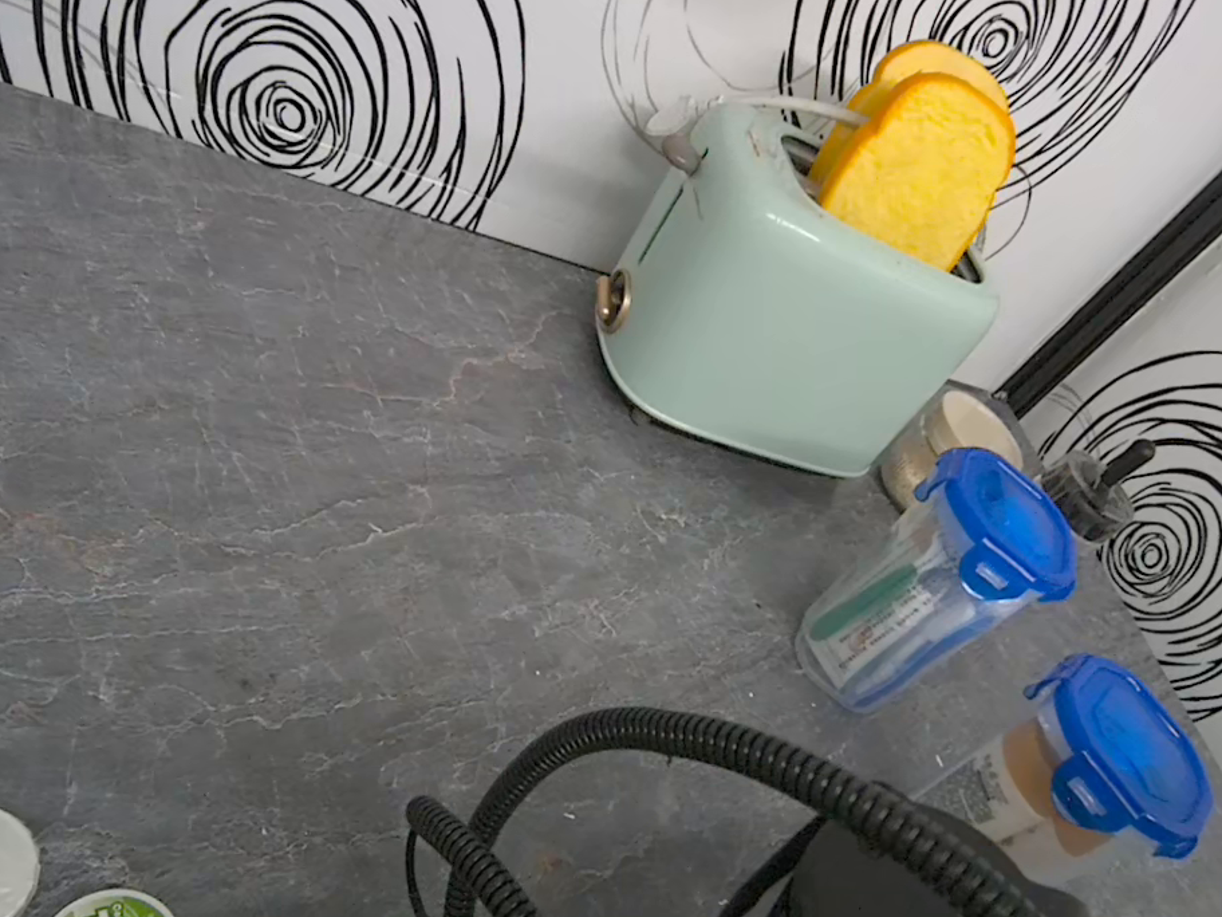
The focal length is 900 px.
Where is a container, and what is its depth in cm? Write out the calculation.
Position in the image: (970, 558)
Edge pixels: (846, 707), (1037, 489)
Size in the image = √((1037 - 846)² + (707 - 489)²) = 290 px
True size ≈ 15.6 cm
Distance from the camera = focal length · true size / size in the image = 900 · 15.6 / 290 = 48.4 cm
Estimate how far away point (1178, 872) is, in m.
0.622
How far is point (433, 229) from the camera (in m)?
0.617
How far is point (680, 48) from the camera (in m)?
0.615
